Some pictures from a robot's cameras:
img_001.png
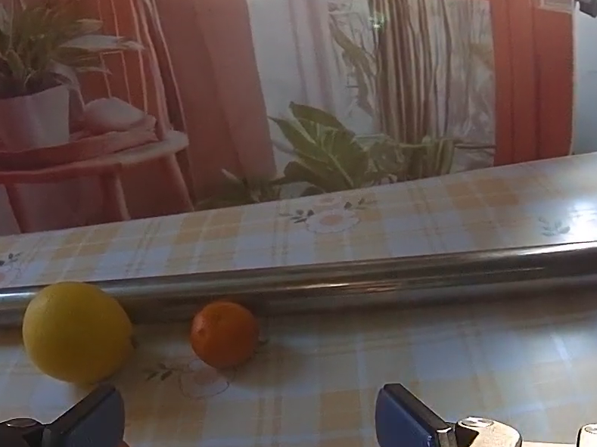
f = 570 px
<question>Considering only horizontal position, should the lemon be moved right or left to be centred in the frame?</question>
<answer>Right</answer>
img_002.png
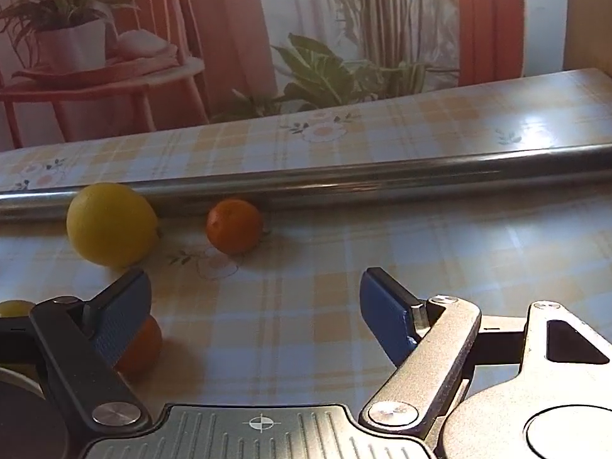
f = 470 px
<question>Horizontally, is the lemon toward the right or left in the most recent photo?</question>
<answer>Left</answer>
